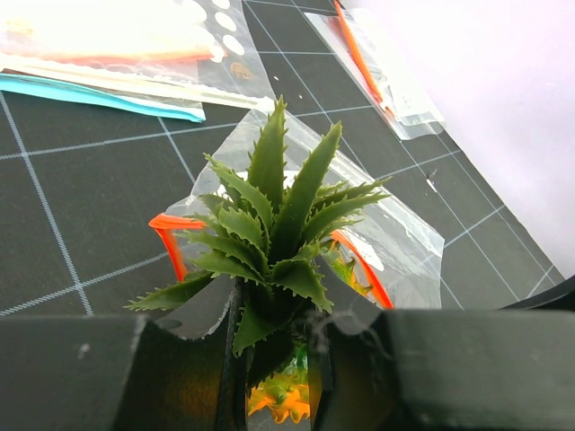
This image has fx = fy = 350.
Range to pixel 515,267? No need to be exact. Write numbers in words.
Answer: Eighteen inches
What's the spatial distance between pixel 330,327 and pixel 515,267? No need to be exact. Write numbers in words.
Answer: Nineteen inches
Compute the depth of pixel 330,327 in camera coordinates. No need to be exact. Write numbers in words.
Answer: Three inches
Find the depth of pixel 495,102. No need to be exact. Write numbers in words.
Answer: Twenty-two inches
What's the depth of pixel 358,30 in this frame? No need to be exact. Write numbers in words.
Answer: Twenty-four inches
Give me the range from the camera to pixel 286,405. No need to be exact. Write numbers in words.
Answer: Seven inches
